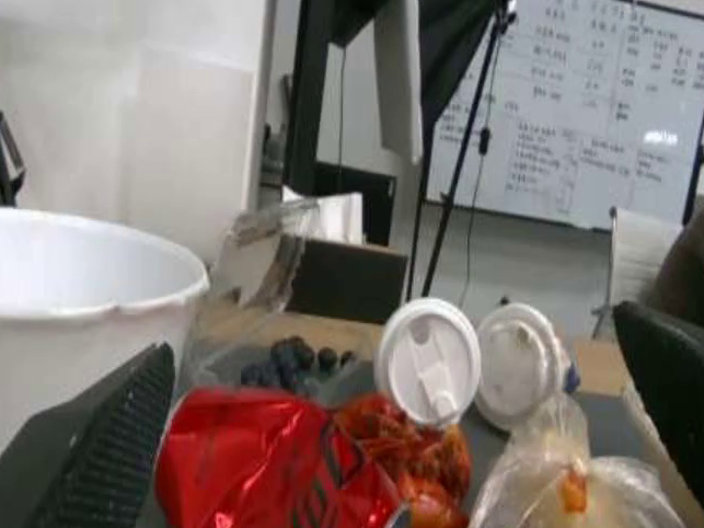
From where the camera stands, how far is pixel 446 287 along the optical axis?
2969mm

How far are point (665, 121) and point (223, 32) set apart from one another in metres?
2.690

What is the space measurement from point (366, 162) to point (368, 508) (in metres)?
2.535

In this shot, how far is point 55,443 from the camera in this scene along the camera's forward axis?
0.267 feet

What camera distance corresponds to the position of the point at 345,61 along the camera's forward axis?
2.591 meters

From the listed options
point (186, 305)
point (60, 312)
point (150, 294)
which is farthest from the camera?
point (150, 294)

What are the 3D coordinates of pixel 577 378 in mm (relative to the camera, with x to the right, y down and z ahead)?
(219, 84, 516)

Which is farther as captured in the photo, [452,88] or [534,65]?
[534,65]

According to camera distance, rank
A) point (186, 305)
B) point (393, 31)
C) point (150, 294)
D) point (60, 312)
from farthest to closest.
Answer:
1. point (393, 31)
2. point (150, 294)
3. point (186, 305)
4. point (60, 312)

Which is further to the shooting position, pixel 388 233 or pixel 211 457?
pixel 388 233

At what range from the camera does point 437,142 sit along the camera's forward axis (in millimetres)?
2601

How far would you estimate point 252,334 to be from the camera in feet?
1.636

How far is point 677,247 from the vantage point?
5.878 feet

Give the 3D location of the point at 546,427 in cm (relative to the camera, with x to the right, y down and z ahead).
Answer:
(10.3, 6.5, 28.0)

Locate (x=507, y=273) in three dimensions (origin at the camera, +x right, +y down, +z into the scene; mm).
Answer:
(877, 46, 3031)

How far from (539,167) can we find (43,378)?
268.0 centimetres

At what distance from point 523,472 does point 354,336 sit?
0.408m

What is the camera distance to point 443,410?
42.1 cm

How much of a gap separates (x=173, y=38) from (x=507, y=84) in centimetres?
214.8

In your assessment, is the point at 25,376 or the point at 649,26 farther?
the point at 649,26

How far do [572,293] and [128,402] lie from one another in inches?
129.59

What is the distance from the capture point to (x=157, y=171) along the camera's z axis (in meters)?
0.720

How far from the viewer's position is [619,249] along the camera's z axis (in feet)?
6.342
